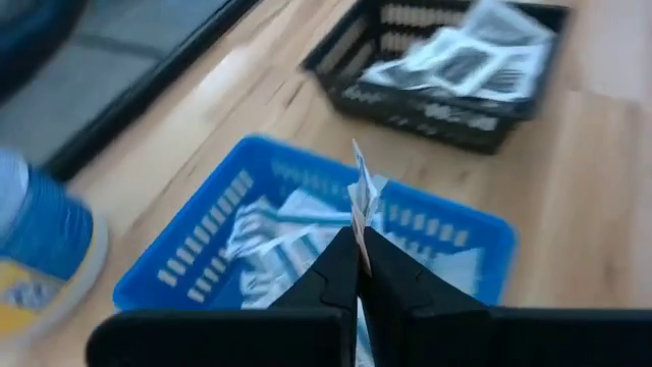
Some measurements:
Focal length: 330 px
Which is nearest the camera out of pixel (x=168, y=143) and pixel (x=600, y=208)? Pixel (x=600, y=208).
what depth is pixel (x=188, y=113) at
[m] 0.322 meters.
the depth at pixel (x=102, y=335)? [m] 0.036 meters.
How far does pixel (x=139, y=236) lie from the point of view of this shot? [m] 0.249 meters.
